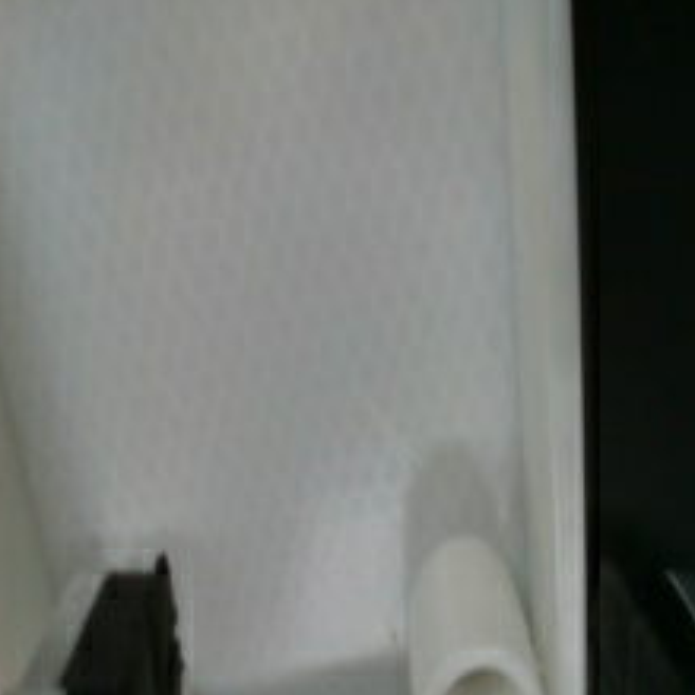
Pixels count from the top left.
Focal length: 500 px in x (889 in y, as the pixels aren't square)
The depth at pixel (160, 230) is 13.5 centimetres.
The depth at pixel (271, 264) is 13.6 centimetres.
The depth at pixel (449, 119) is 12.7 centimetres.
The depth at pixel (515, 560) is 15.4 centimetres.
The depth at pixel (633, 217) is 13.9 centimetres.
